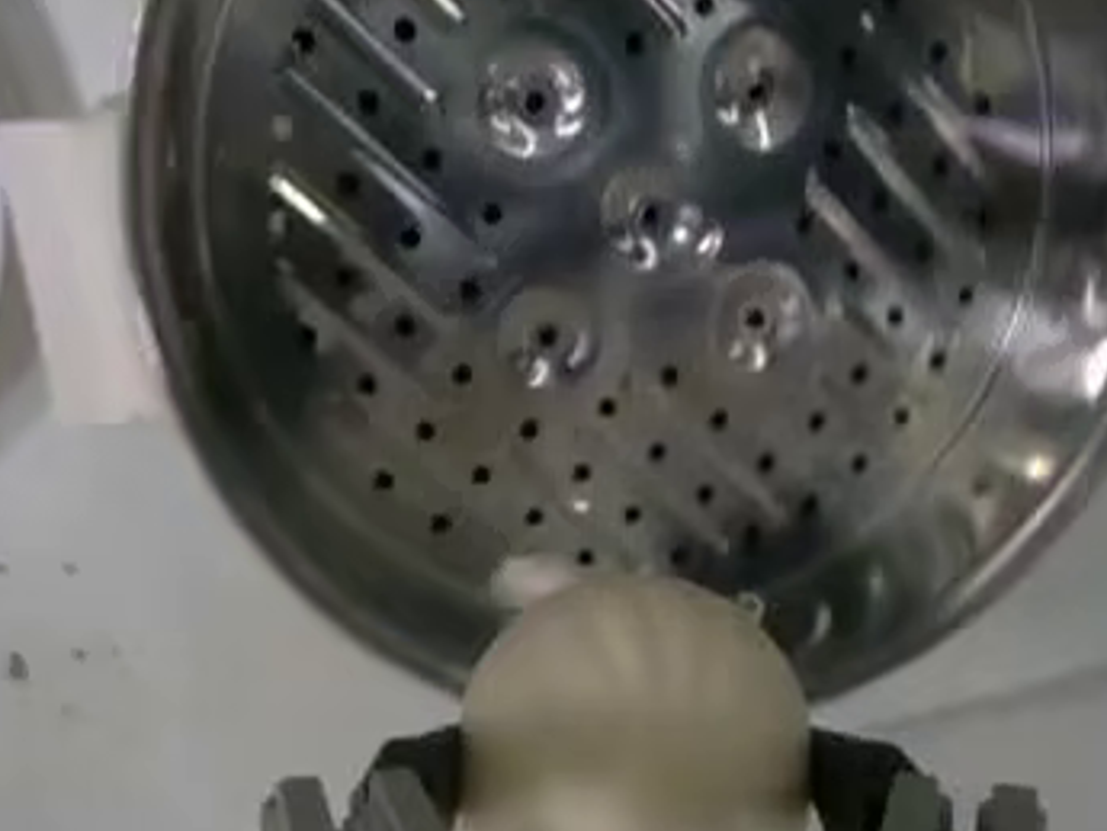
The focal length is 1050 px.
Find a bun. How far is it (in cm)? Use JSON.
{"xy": [633, 713], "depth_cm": 21.6}
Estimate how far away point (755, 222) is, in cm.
34.6
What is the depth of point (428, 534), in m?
0.365
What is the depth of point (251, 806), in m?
0.553
